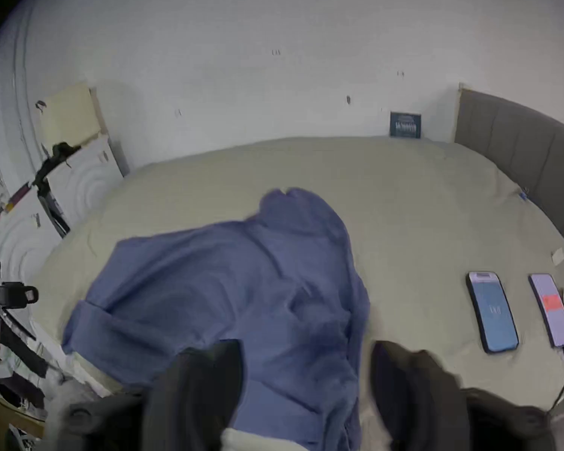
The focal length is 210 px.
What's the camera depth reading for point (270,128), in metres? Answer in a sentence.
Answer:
Point (270,128) has a depth from the camera of 1.12 m.
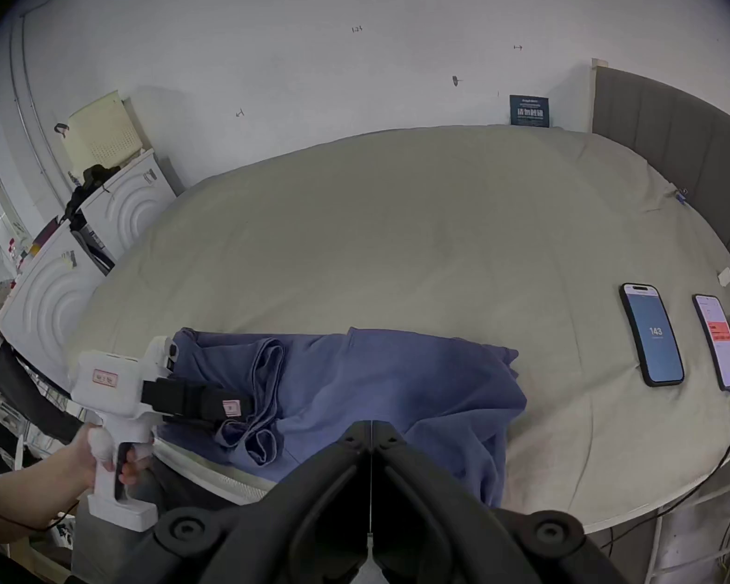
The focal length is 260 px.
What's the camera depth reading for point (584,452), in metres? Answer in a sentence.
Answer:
Point (584,452) has a depth from the camera of 0.16 m.
